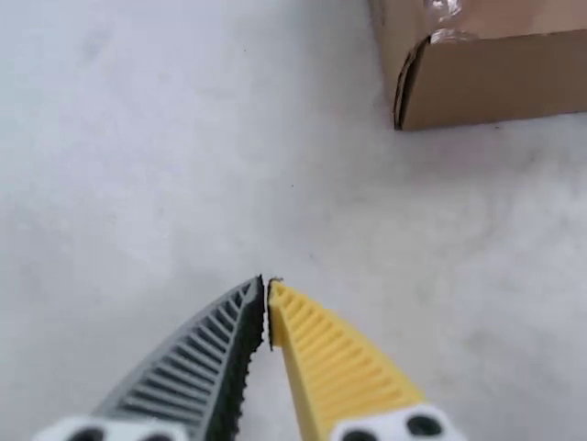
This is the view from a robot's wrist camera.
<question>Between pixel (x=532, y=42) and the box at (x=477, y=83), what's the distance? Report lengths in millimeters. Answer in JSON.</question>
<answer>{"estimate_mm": 22}</answer>
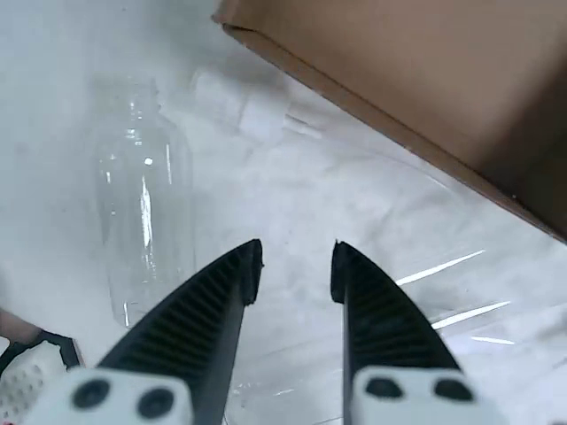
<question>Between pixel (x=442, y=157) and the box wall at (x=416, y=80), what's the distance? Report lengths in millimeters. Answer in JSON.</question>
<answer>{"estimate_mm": 37}</answer>
